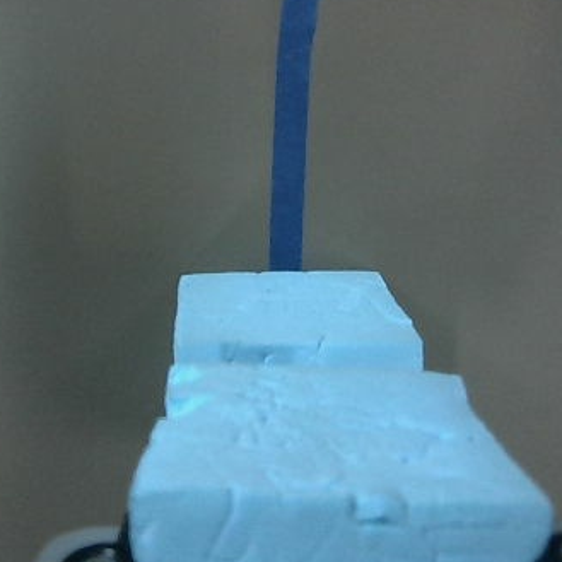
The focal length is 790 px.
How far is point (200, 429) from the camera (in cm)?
12.9
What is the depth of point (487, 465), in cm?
11.9
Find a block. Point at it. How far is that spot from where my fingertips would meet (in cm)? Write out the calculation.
Where the fingertips would meet: at (313, 480), depth: about 16.0 cm
Block: at (310, 320), depth: about 20.2 cm
Ahead = object depth - fingertip depth = 20.2 - 16.0 = 4.2 cm
Right of the fingertips: about 0.2 cm
Down from the fingertips: about -2.6 cm
Distance = sqrt(ahead^2 + right^2 + down^2) = sqrt(4.2^2 + 0.2^2 + (-2.6)^2) = 4.9 cm
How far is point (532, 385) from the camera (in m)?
0.254
